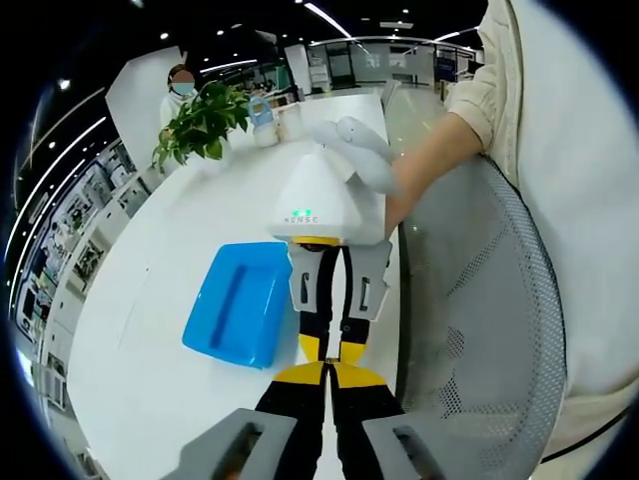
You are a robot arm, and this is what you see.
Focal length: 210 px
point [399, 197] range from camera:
17cm
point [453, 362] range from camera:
19cm
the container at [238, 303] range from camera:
29cm
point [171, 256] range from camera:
40cm
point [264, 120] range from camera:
60cm
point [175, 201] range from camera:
59cm
